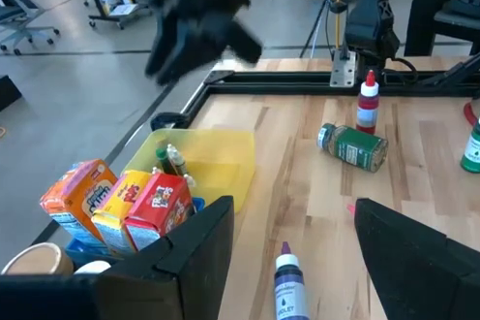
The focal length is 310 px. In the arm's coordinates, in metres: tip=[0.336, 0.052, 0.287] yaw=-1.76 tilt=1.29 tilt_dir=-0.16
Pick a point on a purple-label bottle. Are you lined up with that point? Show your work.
Purple-label bottle: pixel (288, 287)
Where the gripper would land if lowered straight down: below the image
Error right in the image ~ -0.014 m
Error up in the image ~ 0.127 m
Image right, in the arm's axes = (cos(yaw), sin(yaw)) = (cos(-1.76), sin(-1.76)) = (-0.188, -0.982)
Image up, in the arm's axes = (-sin(yaw), cos(yaw)) = (0.982, -0.188)
Move = error right * image right + error up * image up = -0.014 * (-0.188, -0.982) + 0.127 * (0.982, -0.188) = (0.127, -0.010) m
New position = tip + move = (0.336, 0.052) + (0.127, -0.010) = (0.463, 0.042) m
Distance to move = sqrt(0.127**2 + (-0.010)**2) = 0.127 m
Lined up (within 0.02 m)? 0.127 >= 0.02, so no
